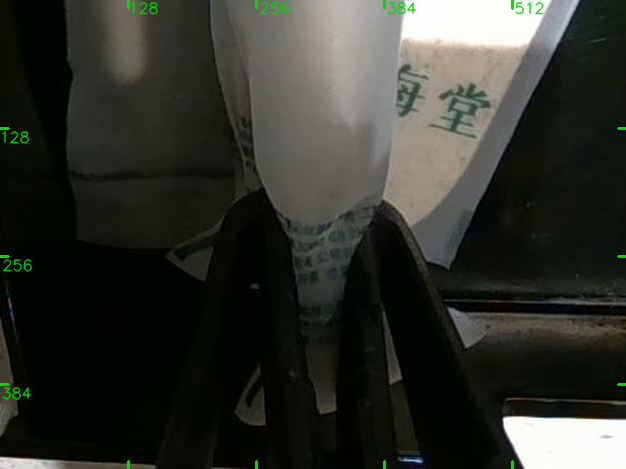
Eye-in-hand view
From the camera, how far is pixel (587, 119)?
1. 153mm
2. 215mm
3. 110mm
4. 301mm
1

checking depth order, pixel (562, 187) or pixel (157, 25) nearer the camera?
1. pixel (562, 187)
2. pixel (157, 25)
2

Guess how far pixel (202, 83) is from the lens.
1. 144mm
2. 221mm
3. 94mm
1

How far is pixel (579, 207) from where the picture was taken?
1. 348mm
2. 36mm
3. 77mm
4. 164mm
4

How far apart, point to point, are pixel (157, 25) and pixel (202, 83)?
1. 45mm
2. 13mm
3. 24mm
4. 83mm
2

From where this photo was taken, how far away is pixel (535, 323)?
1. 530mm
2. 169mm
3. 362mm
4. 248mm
2

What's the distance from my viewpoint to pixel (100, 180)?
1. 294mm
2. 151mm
2

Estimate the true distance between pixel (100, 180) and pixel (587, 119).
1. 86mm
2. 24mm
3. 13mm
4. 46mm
1

